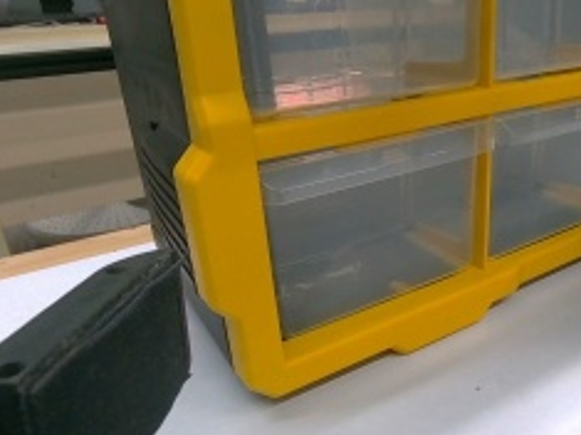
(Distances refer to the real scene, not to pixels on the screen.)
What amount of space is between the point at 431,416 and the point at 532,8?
0.632 feet

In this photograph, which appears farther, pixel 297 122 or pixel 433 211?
pixel 433 211

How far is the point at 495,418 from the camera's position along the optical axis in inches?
8.16

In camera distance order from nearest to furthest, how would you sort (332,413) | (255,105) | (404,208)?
(255,105) → (332,413) → (404,208)

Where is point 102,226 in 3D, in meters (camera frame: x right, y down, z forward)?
(-0.440, 0.022, 1.378)

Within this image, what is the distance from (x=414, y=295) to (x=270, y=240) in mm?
85

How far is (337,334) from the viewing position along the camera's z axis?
0.236 metres

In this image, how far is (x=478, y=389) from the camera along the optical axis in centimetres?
22.4

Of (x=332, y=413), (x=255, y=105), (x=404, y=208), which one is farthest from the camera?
(x=404, y=208)

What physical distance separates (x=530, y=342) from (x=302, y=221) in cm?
13.1

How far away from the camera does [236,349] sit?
8.47 inches

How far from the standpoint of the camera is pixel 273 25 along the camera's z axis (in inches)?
7.46

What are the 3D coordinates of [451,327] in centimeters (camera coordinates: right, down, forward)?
(8.1, 5.5, 26.0)

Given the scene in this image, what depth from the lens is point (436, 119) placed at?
22.5 cm

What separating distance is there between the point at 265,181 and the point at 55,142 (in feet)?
4.085

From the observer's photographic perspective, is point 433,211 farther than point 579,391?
Yes

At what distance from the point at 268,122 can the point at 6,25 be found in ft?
4.809

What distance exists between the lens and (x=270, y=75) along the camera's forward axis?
194 millimetres

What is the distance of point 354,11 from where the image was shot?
7.95 inches

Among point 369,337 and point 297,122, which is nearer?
point 297,122

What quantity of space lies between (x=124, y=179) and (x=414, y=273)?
4.090 feet

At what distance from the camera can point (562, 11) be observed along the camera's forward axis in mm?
250

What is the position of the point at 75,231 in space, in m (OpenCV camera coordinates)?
(-0.496, 0.034, 1.364)
